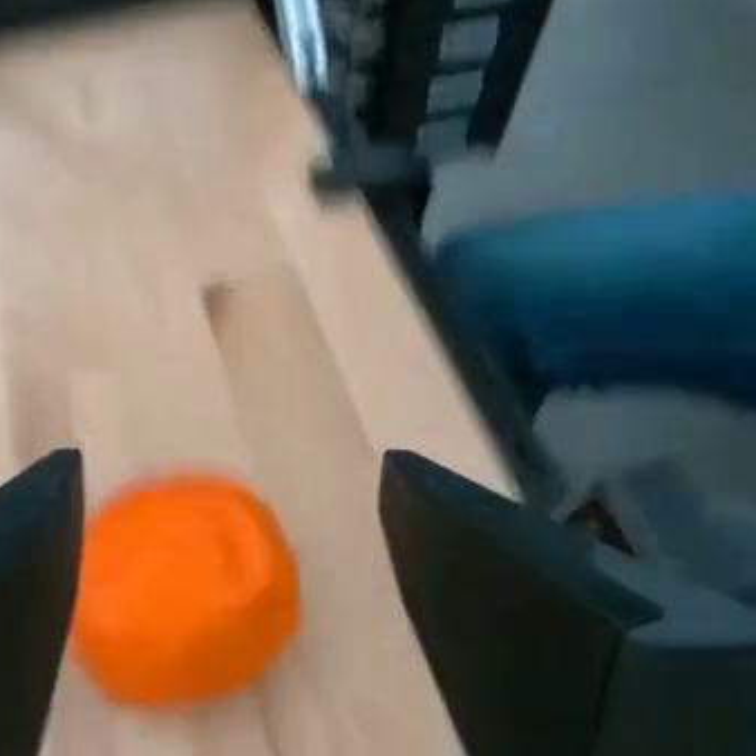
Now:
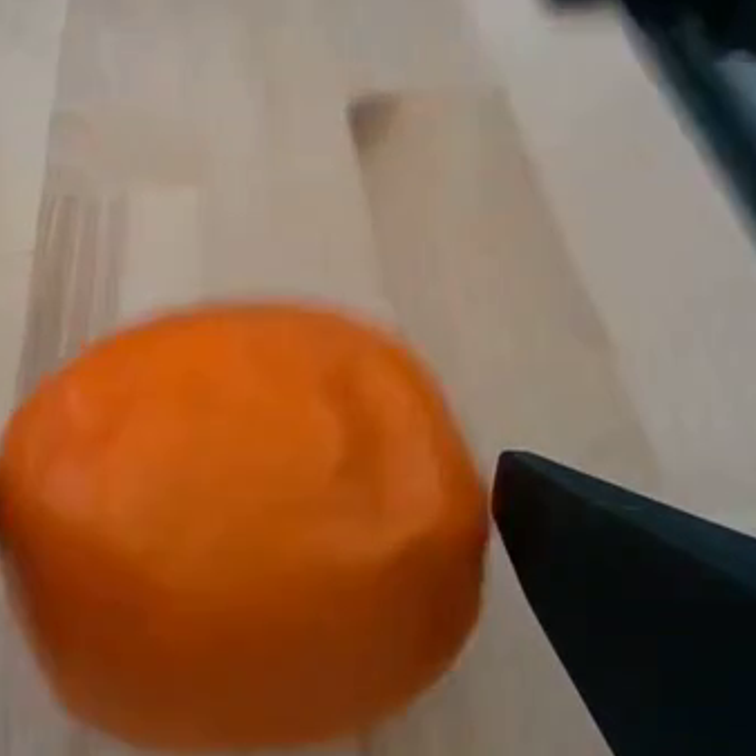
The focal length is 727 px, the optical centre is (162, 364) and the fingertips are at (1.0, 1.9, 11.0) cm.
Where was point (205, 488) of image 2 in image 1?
[168, 591]
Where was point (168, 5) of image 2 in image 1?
[64, 218]
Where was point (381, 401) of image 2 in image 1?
[237, 529]
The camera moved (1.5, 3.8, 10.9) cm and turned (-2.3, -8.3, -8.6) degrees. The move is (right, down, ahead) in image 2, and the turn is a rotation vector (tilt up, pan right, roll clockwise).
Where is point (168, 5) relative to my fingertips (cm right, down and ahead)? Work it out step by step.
Match in image 1: (64, 218)
Lens distortion: small
Corrected for the turn = (64, 218) rotated by (2.3, 8.3, 8.6) degrees = (194, 183)
Shift in y = 183 − 5 = 178 px
Pixels from centre = 183 − 364 = -181 px
Depth = (focal length × move down − pixels from centre × move ahead) ÷ shift = (727 × 3.8 − (-181) × 10.9) ÷ 178 = (2762.6 − (-1972.9)) ÷ 178 = 4735.5 ÷ 178 = 26.6 cm
Right of the camera = (x − centre x) × depth ÷ focal length = (168 − 162) × 26.6 ÷ 727 = 0.2 cm
Down from the camera = (y − centre y) × depth ÷ focal length = (5 − 364) × 26.6 ÷ 727 = -13.1 cm
Offset = (right, down, depth) − fingertips = (0.2, -13.1, 26.6) − (1.0, 1.9, 11.0) = (-0.8, -15.0, 15.6) cm
Would closing now pinch that exact spot? no
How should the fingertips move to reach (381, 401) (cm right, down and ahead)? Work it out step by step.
Match in image 1: (237, 529)
Lens distortion: small
Corrected for the turn = (237, 529) rotated by (2.3, 8.3, 8.6) degrees = (320, 520)
Shift in y = 520 − 401 = 119 px
Pixels from centre = 520 − 364 = 156 px
Depth = (focal length × move down − pixels from centre × move ahead) ÷ shift = (727 × 3.8 − 156 × 10.9) ÷ 119 = (2762.6 − 1700.4) ÷ 119 = 1062.2 ÷ 119 = 8.9 cm
Right of the camera = (x − centre x) × depth ÷ focal length = (381 − 162) × 8.9 ÷ 727 = 2.7 cm
Down from the camera = (y − centre y) × depth ÷ focal length = (401 − 364) × 8.9 ÷ 727 = 0.5 cm
Offset = (right, down, depth) − fingertips = (2.7, 0.5, 8.9) − (1.0, 1.9, 11.0) = (1.7, -1.4, -2.1) cm
Would closing now pinch that exact spot? no
